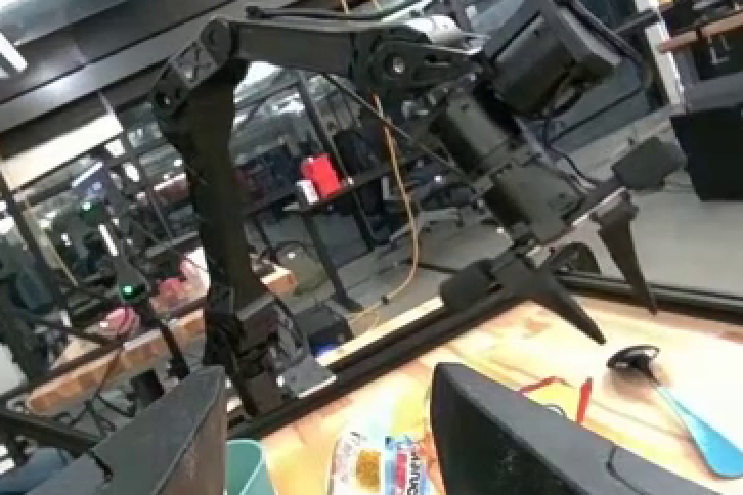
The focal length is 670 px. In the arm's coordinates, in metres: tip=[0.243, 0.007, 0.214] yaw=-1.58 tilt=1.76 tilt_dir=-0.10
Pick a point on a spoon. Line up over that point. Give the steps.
Spoon: pixel (725, 459)
Where the gripper would land: below the picture
Offset right in the picture: about 0.174 m
Offset up in the picture: about 0.278 m
Picture right, in the arm's axes = (cos(yaw), sin(yaw)) = (cos(-1.58), sin(-1.58)) = (-0.009, -1.000)
Picture up, in the arm's axes = (-sin(yaw), cos(yaw)) = (1.000, -0.009)
Move = offset right * picture right + offset up * picture up = 0.174 * (-0.009, -1.000) + 0.278 * (1.000, -0.009) = (0.276, -0.177) m
Goal = tip + move = (0.243, 0.007) + (0.276, -0.177) = (0.519, -0.170) m
Length of the move = sqrt(0.276^2 + (-0.177)^2) = 0.328 m
Already lined up (within 0.02 m)? 0.328 >= 0.02, so no
